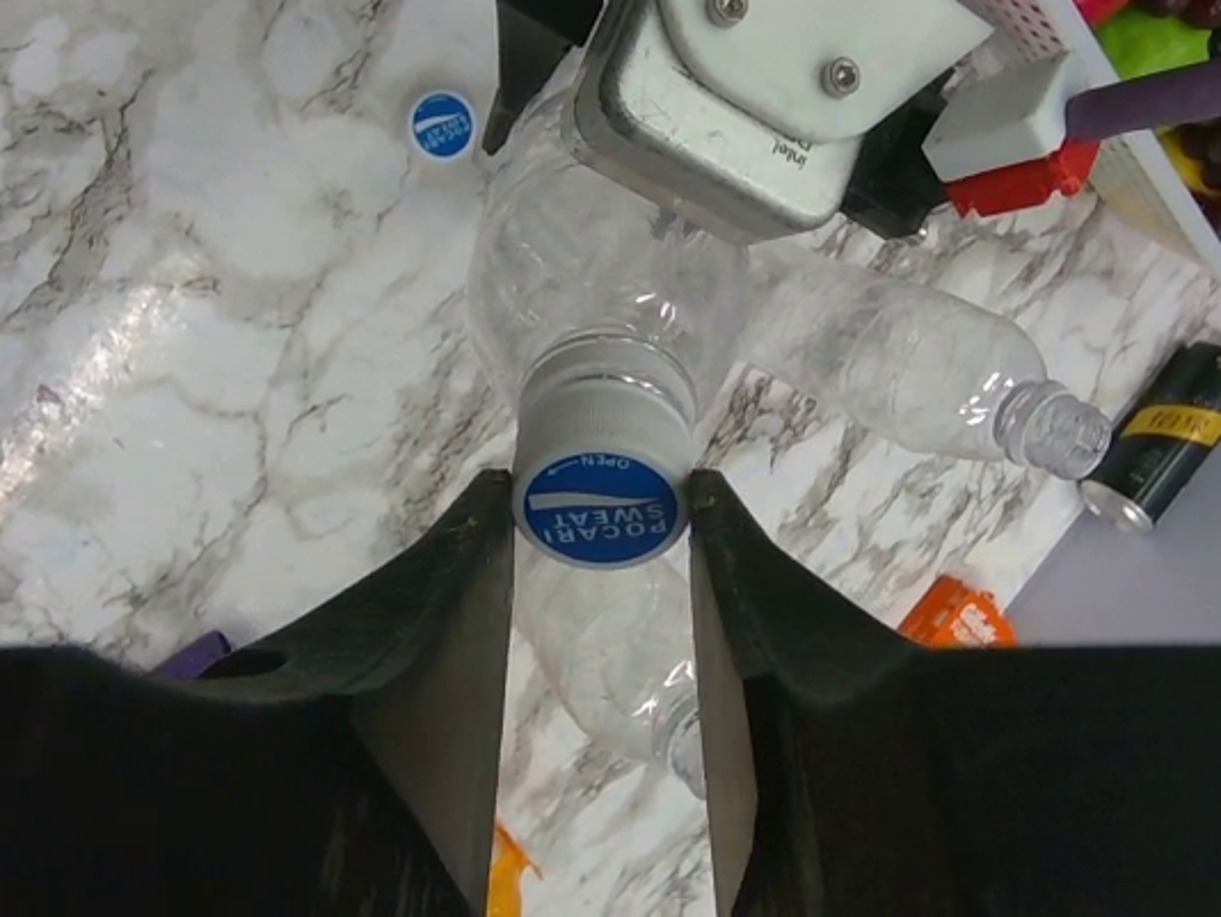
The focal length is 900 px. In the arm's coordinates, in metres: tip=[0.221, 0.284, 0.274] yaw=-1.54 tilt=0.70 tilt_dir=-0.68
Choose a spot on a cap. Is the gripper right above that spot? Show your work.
Cap: pixel (604, 442)
Where the gripper would land: (602, 491)
Offset right in the picture: about -0.006 m
Offset up in the picture: about 0.015 m
Picture right, in the arm's axes = (cos(yaw), sin(yaw)) = (cos(-1.54), sin(-1.54)) = (0.031, -1.000)
Picture up, in the arm's axes = (-sin(yaw), cos(yaw)) = (1.000, 0.031)
Move = offset right * picture right + offset up * picture up = -0.006 * (0.031, -1.000) + 0.015 * (1.000, 0.031) = (0.015, 0.006) m
New position = tip + move = (0.221, 0.284) + (0.015, 0.006) = (0.236, 0.290) m
Length of the move = sqrt(0.015^2 + 0.006^2) = 0.016 m
Lined up (within 0.02 m)? 0.016 < 0.02, so yes
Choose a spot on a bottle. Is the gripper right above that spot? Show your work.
Bottle: pixel (920, 367)
Where the gripper would land: (602, 491)
Offset right in the picture: about 0.186 m
Offset up in the picture: about -0.047 m (as if seen from straight overhead; perspective puts the point's pixel above the landing spot)
Picture right, in the arm's axes = (cos(yaw), sin(yaw)) = (cos(-1.54), sin(-1.54)) = (0.031, -1.000)
Picture up, in the arm's axes = (-sin(yaw), cos(yaw)) = (1.000, 0.031)
Move = offset right * picture right + offset up * picture up = 0.186 * (0.031, -1.000) + (-0.047) * (1.000, 0.031) = (-0.041, -0.187) m
New position = tip + move = (0.221, 0.284) + (-0.041, -0.187) = (0.180, 0.097) m
Length of the move = sqrt((-0.041)^2 + (-0.187)^2) = 0.191 m
Lined up (within 0.02 m)? 0.191 >= 0.02, so no
